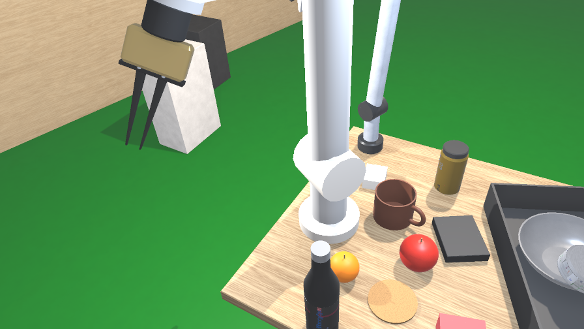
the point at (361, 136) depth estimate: 1179 millimeters
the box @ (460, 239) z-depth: 902 millimeters
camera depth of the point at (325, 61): 688 millimeters
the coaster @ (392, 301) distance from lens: 818 millimeters
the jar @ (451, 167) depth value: 975 millimeters
